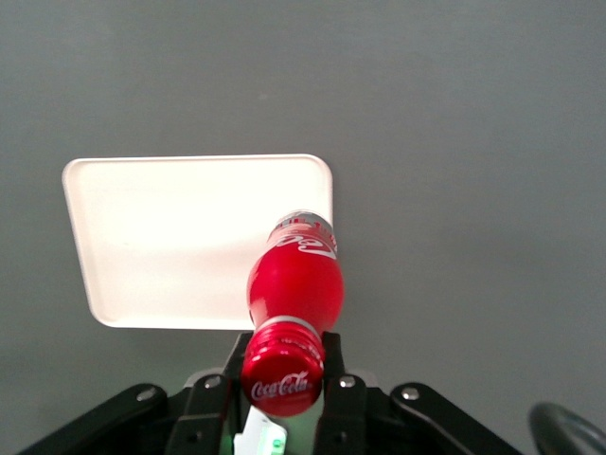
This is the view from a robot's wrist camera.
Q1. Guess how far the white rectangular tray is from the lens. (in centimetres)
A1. 54.5 centimetres

